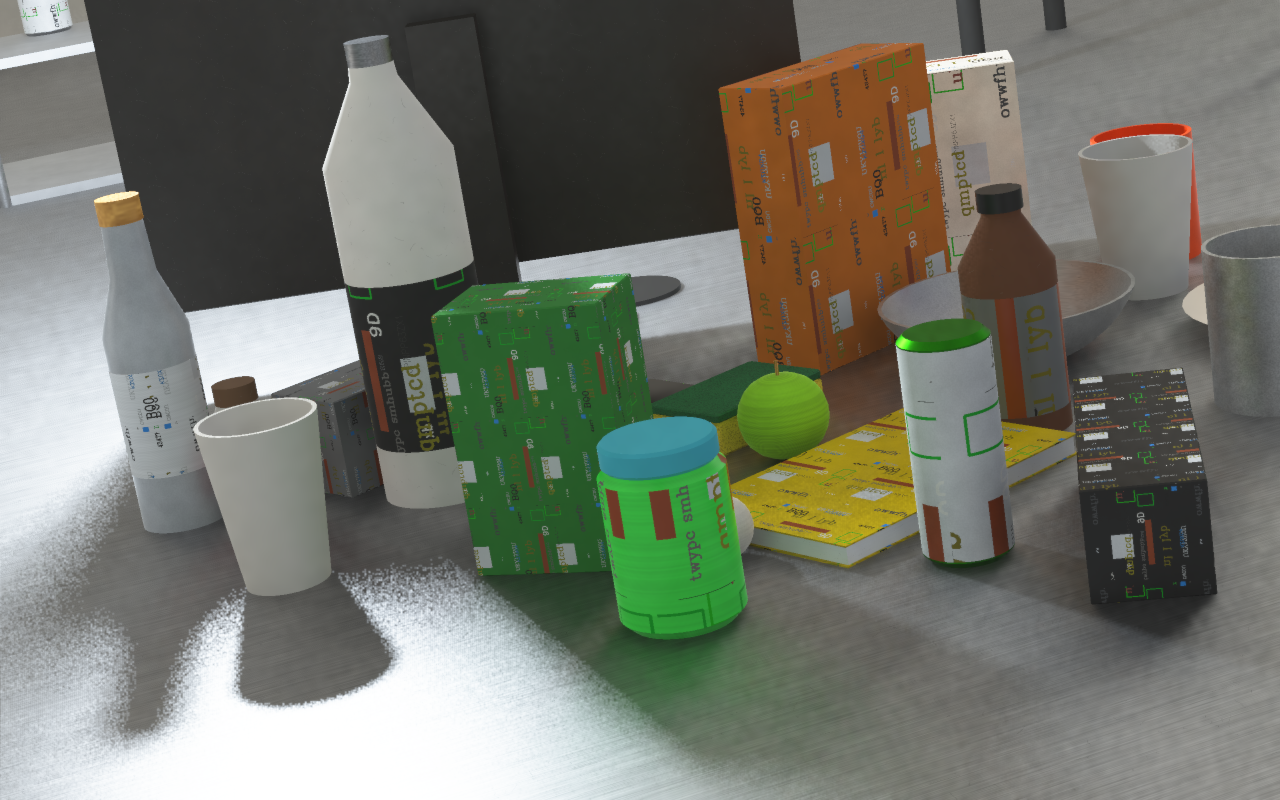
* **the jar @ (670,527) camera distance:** 1.27 metres.
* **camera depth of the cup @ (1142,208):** 1.78 metres.
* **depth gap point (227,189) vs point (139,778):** 0.68 metres.
